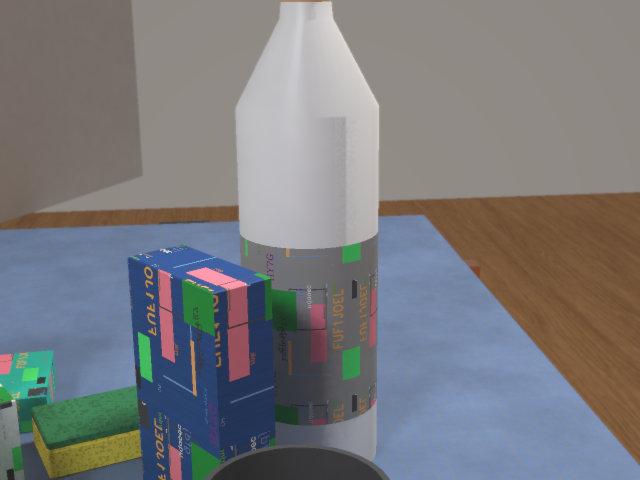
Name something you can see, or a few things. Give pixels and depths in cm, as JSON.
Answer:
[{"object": "sponge", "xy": [87, 432], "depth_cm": 58.6}]

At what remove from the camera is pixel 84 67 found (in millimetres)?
5241

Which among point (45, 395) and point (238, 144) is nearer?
point (238, 144)

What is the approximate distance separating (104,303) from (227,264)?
0.45m

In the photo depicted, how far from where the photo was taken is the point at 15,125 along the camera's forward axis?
4.78m

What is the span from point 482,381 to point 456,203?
4417 millimetres

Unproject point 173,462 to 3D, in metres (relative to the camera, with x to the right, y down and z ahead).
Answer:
(-0.083, 0.125, 0.511)

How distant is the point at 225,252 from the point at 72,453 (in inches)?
19.76

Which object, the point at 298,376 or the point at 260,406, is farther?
the point at 298,376

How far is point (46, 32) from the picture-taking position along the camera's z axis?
4924mm

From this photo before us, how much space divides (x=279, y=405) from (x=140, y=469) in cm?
10.7

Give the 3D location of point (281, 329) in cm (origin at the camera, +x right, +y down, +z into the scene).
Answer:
(-2.3, 5.4, 55.2)

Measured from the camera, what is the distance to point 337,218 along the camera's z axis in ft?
1.75

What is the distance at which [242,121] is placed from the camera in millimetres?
536

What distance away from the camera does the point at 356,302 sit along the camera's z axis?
1.821ft

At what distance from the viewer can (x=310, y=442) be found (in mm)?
569

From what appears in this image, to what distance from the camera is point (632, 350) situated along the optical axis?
3.06 metres
